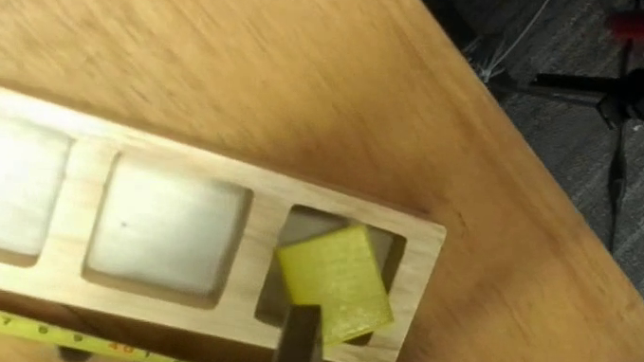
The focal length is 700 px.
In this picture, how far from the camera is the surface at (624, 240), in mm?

1316 mm

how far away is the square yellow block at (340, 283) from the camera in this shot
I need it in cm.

20.4 cm

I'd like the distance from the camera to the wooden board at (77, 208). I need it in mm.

196 mm

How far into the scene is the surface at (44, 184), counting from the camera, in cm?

19.8 cm

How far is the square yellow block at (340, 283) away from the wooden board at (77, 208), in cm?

7.6 cm

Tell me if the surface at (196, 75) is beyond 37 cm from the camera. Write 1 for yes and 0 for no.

0

